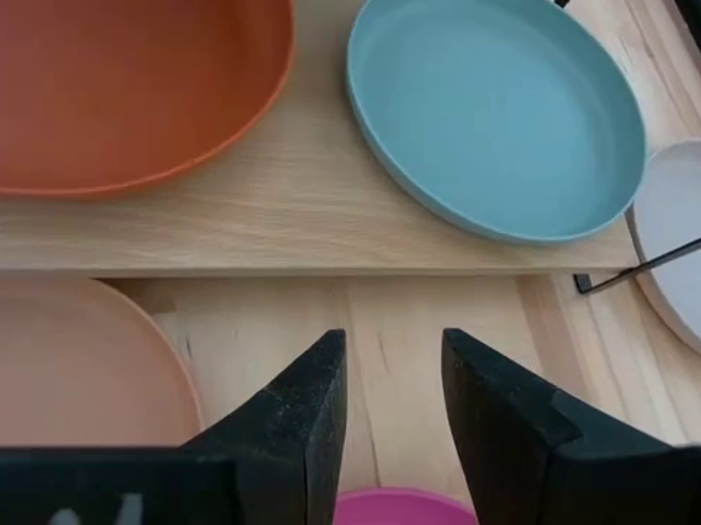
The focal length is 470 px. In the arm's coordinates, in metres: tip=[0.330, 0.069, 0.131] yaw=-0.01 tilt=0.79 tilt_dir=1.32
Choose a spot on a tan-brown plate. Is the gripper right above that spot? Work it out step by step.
Tan-brown plate: at (34, 362)
Where the gripper would land: (312, 410)
Error right in the picture ≈ -0.130 m
Error up in the picture ≈ 0.017 m
Picture right, in the arm's axes = (cos(yaw), sin(yaw)) = (cos(-0.01), sin(-0.01)) = (1.000, -0.010)
Picture up, in the arm's axes = (-sin(yaw), cos(yaw)) = (0.010, 1.000)
Move = error right × picture right + error up × picture up = -0.130 × (1.000, -0.010) + 0.017 × (0.010, 1.000) = (-0.130, 0.018) m
Target = tip + move = (0.330, 0.069) + (-0.130, 0.018) = (0.200, 0.087) m
Distance to move = √((-0.130)² + 0.018²) = 0.131 m
Lined up (within 0.02 m)? 0.131 ≥ 0.02, so no
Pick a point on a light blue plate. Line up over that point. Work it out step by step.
Light blue plate: at (495, 102)
Where the gripper would land: (312, 410)
Error right in the picture ≈ 0.099 m
Error up in the picture ≈ 0.180 m
Picture right, in the arm's axes = (cos(yaw), sin(yaw)) = (cos(-0.01), sin(-0.01)) = (1.000, -0.010)
Picture up, in the arm's axes = (-sin(yaw), cos(yaw)) = (0.010, 1.000)
Move = error right × picture right + error up × picture up = 0.099 × (1.000, -0.010) + 0.180 × (0.010, 1.000) = (0.101, 0.179) m
Target = tip + move = (0.330, 0.069) + (0.101, 0.179) = (0.431, 0.248) m
Distance to move = √(0.101² + 0.179²) = 0.206 m
Lined up before the move (within 0.02 m)? 0.206 ≥ 0.02, so no
